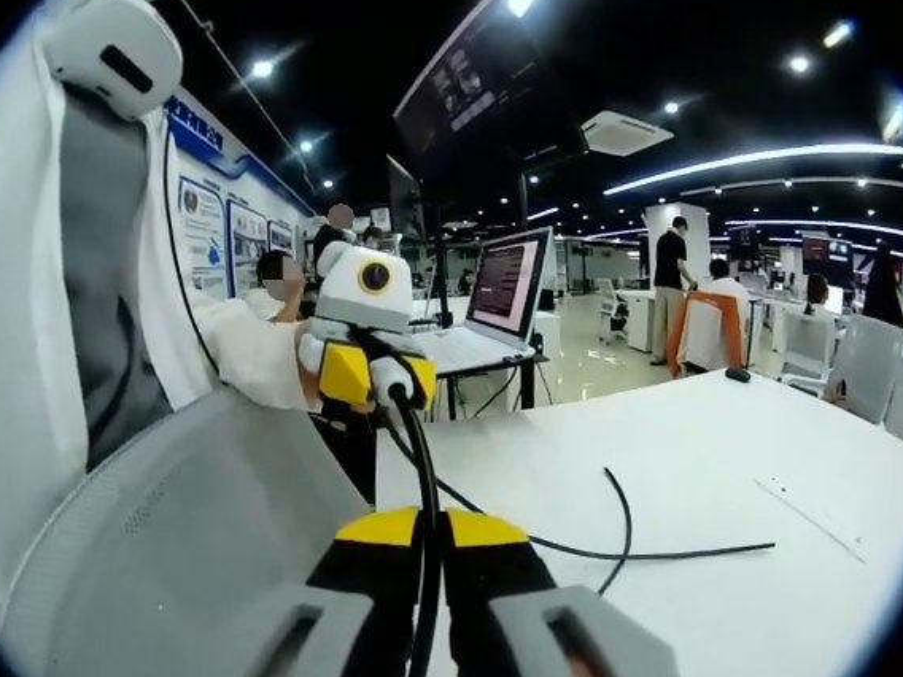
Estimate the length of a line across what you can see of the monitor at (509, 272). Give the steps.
Physical size ≈ 23.6 cm
Edges: (495, 336), (518, 233)
Size in the image = √((518 − 495)² + (336 − 233)²) = 106 px
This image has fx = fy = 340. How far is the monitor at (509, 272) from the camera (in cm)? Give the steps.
Depth = focal length × physical size ÷ size in the image = 340 × 23.6 ÷ 106 = 75.7 cm
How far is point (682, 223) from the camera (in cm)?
254.8
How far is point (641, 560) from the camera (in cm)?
27.7
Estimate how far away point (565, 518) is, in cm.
37.6
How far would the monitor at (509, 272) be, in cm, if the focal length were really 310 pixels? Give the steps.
Depth = focal length × physical size ÷ size in the image = 310 × 23.6 ÷ 106 = 69.0 cm
